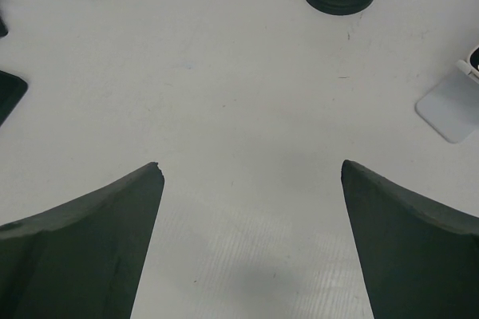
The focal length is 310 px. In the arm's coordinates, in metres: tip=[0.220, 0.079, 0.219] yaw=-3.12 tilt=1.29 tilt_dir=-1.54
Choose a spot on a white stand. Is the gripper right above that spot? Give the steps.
White stand: pixel (457, 104)
Spot straight below the gripper: (265, 222)
Error right in the picture: about 0.239 m
Error up in the picture: about 0.136 m
Picture right, in the arm's axes = (cos(yaw), sin(yaw)) = (cos(-3.12), sin(-3.12)) = (-1.000, -0.022)
Picture up, in the arm's axes = (-sin(yaw), cos(yaw)) = (0.022, -1.000)
Move = error right * picture right + error up * picture up = 0.239 * (-1.000, -0.022) + 0.136 * (0.022, -1.000) = (-0.236, -0.141) m
Goal = tip + move = (0.220, 0.079) + (-0.236, -0.141) = (-0.016, -0.062) m
Length of the move = sqrt((-0.236)^2 + (-0.141)^2) = 0.275 m
Lined up (within 0.02 m)? 0.275 >= 0.02, so no
